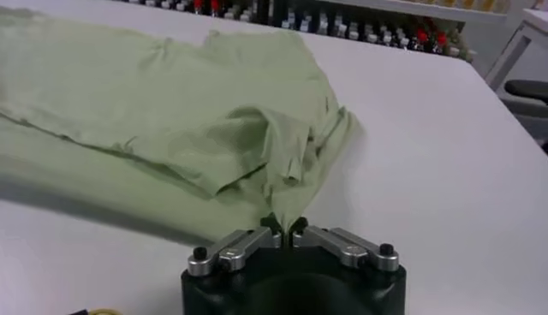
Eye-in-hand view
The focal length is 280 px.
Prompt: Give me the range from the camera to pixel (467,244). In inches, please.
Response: approximately 9.4 in

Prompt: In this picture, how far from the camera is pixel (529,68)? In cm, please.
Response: approximately 178.7 cm

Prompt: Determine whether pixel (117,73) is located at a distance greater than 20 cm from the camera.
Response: yes

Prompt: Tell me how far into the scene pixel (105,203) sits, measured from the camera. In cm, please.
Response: approximately 24.2 cm

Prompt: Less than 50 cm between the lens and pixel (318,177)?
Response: yes

